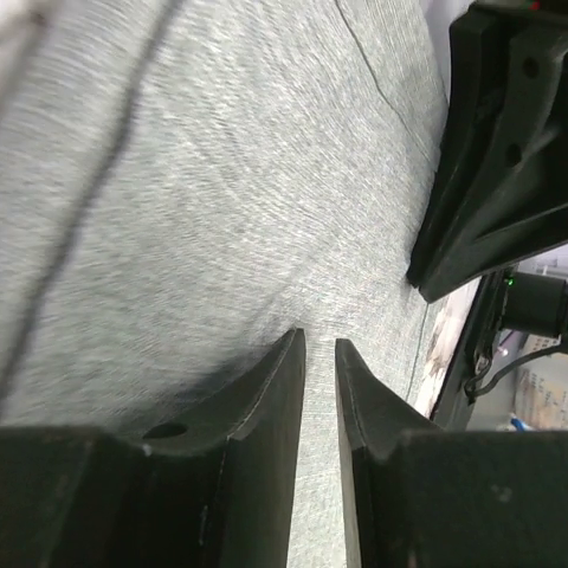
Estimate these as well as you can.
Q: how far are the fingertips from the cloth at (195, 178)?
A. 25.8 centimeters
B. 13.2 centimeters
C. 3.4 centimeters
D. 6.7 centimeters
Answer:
D
